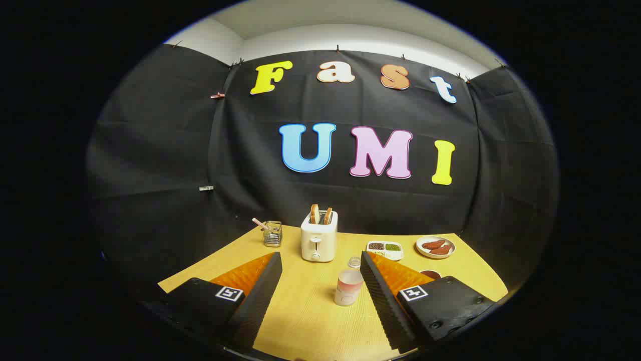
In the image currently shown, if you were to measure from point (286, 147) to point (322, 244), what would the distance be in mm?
612

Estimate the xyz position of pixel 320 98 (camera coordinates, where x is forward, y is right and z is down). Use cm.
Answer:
(81.3, -2.4, -58.2)

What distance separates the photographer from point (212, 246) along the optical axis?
32.39 inches

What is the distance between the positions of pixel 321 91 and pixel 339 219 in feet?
2.81

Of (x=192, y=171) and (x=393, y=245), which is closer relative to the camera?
(x=393, y=245)

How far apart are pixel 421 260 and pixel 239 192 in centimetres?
103.0

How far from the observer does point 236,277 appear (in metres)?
0.09

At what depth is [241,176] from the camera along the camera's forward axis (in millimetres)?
893

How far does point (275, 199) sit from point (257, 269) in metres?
0.81

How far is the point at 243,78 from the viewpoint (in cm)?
82.4

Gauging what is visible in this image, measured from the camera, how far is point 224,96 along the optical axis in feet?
2.73

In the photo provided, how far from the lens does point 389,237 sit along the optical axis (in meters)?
0.73

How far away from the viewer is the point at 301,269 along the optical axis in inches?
19.23

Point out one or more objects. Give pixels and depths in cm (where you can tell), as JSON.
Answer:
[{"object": "yellow wooden counter", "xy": [310, 316]}, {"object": "round plate", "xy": [435, 246], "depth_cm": 56.1}, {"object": "small translucent bottle", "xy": [354, 262], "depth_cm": 30.2}, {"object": "dark round coaster", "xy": [430, 274]}, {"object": "wire mesh holder", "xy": [273, 233]}, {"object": "cream toaster", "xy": [318, 235], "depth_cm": 51.2}]

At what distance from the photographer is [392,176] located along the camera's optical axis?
826 mm

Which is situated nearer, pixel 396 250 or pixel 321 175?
pixel 396 250

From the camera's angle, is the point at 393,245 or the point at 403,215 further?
the point at 403,215

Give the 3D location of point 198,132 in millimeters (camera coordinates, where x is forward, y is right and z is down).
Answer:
(733, -784, -387)
